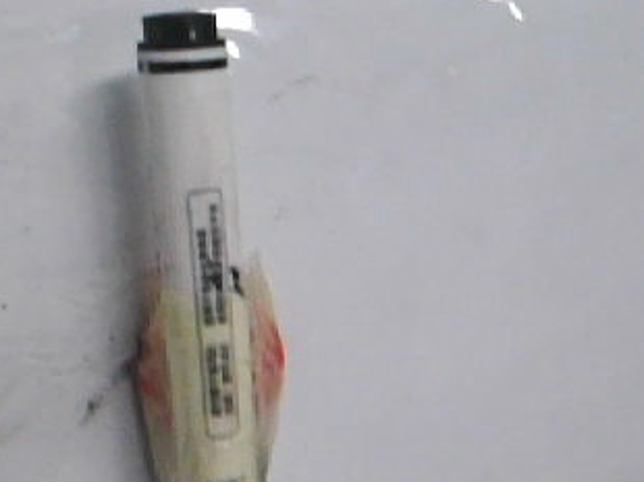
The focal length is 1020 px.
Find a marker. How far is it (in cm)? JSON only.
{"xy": [212, 354], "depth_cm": 18.2}
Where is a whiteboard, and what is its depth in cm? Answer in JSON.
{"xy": [605, 136], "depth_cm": 24.0}
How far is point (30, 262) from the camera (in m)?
0.189
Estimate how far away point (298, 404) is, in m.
0.222
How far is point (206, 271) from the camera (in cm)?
17.7
